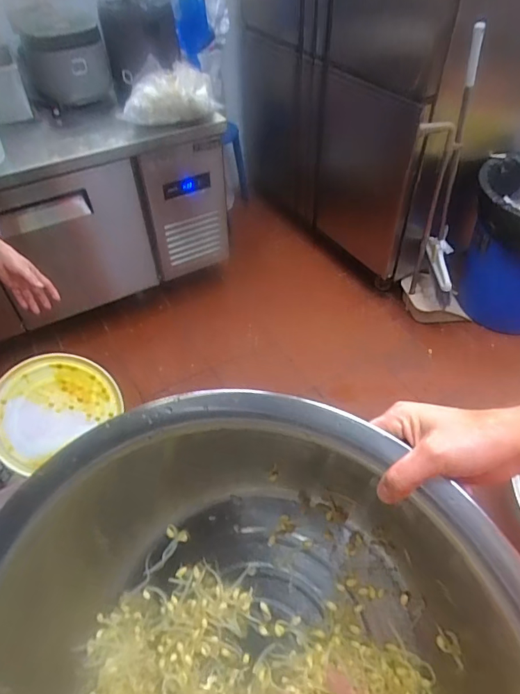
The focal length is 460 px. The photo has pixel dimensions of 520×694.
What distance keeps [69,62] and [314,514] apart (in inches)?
60.64

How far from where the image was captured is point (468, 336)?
1859 millimetres

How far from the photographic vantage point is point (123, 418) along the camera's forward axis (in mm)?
416

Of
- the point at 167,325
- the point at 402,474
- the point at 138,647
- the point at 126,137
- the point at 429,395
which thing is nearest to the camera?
the point at 402,474

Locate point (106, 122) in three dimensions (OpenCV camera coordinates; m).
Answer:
(-0.531, -0.779, 1.579)

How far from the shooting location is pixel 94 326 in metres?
1.85

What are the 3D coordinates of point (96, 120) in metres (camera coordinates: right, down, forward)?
(-0.569, -0.787, 1.585)

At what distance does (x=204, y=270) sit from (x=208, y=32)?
94.2 centimetres

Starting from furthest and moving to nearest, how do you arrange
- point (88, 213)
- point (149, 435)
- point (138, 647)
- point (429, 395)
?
point (429, 395)
point (88, 213)
point (138, 647)
point (149, 435)

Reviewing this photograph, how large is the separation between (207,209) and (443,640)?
1.59 meters

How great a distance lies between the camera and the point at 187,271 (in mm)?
1979

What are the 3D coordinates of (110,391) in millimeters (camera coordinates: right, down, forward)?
(-299, 90, 910)

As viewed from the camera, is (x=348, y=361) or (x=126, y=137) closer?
(x=126, y=137)

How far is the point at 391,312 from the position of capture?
1.91 metres

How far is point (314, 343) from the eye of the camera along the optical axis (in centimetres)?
197.1

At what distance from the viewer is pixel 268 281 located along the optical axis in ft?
6.65

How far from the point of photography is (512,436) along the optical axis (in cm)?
33.2

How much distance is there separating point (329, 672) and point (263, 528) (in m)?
0.15

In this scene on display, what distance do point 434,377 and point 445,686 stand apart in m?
1.47

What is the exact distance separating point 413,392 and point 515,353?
1.386 ft

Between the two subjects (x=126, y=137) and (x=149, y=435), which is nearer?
(x=149, y=435)

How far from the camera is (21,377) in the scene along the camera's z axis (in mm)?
851

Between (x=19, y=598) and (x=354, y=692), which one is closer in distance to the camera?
(x=354, y=692)
